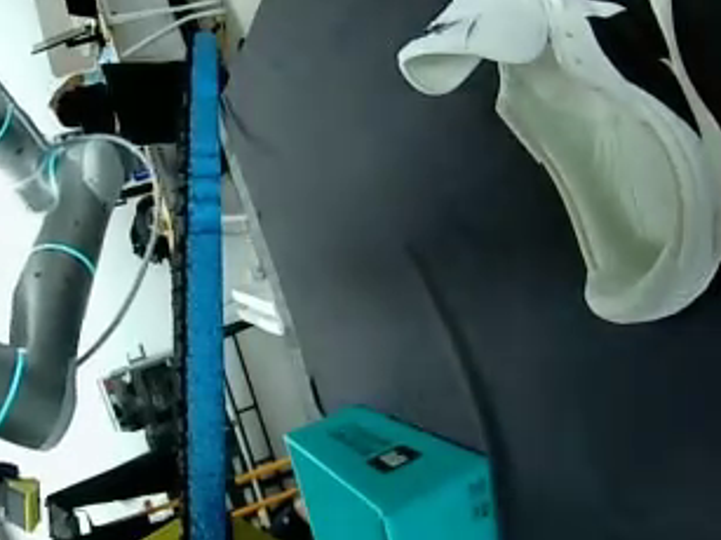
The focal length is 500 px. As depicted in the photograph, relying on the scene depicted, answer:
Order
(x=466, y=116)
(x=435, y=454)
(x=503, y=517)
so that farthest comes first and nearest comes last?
1. (x=435, y=454)
2. (x=503, y=517)
3. (x=466, y=116)

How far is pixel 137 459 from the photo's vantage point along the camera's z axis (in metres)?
2.108

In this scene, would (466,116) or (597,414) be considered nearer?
(597,414)

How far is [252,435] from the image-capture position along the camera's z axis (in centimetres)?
321.6

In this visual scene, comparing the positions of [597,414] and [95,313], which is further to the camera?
[95,313]

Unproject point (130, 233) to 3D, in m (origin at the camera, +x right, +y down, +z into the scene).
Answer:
(-1.464, -0.260, 2.950)

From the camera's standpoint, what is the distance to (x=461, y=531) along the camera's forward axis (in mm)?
497

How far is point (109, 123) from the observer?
1896 mm

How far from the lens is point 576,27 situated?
7.88 inches

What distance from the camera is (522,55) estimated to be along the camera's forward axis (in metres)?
0.190

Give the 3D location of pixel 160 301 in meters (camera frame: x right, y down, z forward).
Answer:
(-1.277, 0.195, 3.002)

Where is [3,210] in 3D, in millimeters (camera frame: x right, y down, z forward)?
(-2266, -466, 2606)

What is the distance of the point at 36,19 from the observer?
9.084ft

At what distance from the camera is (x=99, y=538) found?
190.3cm

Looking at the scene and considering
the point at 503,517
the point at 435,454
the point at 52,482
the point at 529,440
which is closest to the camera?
the point at 529,440

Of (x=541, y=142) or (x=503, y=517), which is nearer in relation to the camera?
(x=541, y=142)

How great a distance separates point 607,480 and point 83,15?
11.061 ft

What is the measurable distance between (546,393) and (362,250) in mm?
327

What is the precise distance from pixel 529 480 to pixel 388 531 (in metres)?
0.155

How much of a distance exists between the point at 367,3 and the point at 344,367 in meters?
0.583

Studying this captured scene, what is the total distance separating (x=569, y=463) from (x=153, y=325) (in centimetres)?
298.8

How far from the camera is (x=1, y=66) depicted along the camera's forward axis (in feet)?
8.658

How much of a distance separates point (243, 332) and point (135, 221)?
1.031 m
